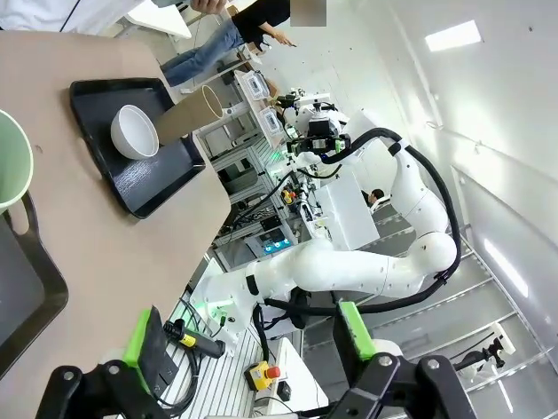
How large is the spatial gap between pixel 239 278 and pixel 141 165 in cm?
42.5

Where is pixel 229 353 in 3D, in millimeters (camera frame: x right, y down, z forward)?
(-149, 433, 899)

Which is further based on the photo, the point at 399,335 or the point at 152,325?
the point at 399,335

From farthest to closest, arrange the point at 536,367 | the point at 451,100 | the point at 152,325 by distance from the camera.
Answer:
the point at 451,100 > the point at 536,367 > the point at 152,325

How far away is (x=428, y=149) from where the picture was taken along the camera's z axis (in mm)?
4549

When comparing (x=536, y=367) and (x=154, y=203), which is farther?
(x=536, y=367)

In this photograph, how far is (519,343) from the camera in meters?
2.288

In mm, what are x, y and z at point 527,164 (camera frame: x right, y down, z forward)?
(1971, -365, 2009)

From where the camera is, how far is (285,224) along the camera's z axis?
249.0 cm

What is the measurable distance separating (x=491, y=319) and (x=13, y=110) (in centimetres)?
378.5

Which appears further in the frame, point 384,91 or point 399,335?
point 384,91

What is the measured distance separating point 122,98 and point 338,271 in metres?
0.654

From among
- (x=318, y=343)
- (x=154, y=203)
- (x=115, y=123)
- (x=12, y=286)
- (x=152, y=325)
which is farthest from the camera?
(x=318, y=343)

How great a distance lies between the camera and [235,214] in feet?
8.824

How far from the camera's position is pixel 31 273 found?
30.6 centimetres

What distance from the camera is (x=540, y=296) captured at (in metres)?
2.229

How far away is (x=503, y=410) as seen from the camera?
6.141 ft

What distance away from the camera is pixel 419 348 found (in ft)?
9.719

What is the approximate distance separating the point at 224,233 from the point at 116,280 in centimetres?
218.6

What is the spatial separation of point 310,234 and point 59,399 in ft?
8.118

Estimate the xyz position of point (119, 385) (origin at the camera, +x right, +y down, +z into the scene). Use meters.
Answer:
(-0.050, 0.055, 0.082)

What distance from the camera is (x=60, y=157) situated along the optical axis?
1.377 ft

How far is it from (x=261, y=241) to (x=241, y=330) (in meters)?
2.415
